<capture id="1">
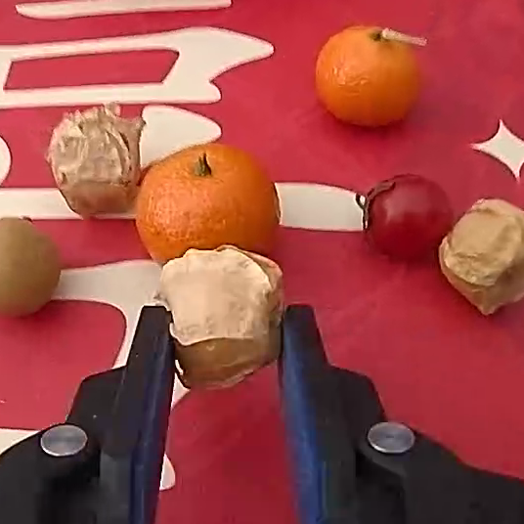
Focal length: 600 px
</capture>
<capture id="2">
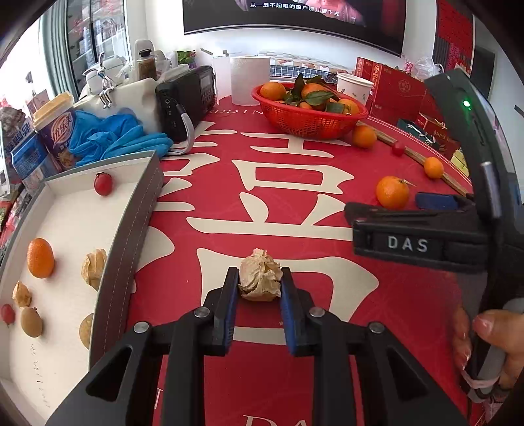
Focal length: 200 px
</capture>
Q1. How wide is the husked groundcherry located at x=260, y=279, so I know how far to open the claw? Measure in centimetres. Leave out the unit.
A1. 2.3

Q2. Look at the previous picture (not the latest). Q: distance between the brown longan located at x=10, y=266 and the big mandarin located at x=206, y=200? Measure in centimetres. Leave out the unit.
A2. 5.2

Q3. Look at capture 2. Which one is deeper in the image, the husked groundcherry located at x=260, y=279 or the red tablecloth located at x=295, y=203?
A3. red tablecloth

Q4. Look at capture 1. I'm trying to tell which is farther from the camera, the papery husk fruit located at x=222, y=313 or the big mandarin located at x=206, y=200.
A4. big mandarin

